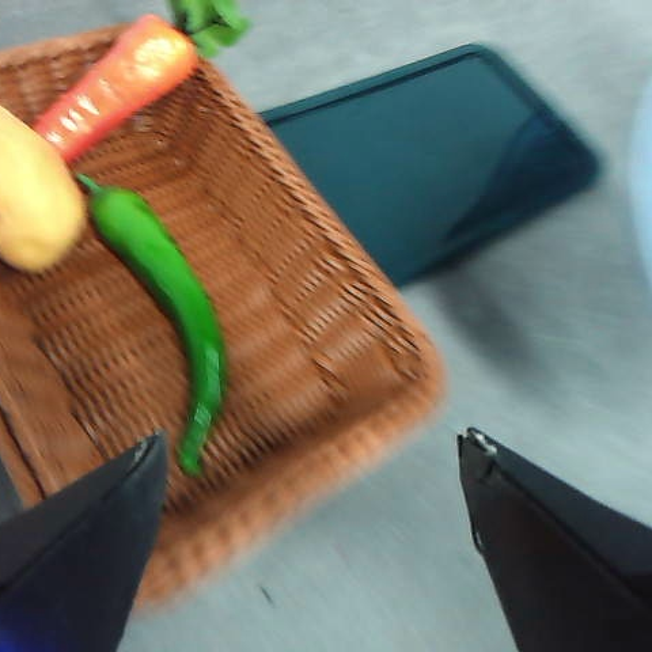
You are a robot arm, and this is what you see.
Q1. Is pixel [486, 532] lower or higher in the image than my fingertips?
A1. lower

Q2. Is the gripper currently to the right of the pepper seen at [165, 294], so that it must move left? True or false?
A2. true

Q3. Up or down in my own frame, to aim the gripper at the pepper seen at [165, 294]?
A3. down

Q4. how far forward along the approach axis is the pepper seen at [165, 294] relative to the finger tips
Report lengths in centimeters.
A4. about 20.0 centimeters

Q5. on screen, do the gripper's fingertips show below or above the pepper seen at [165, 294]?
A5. below

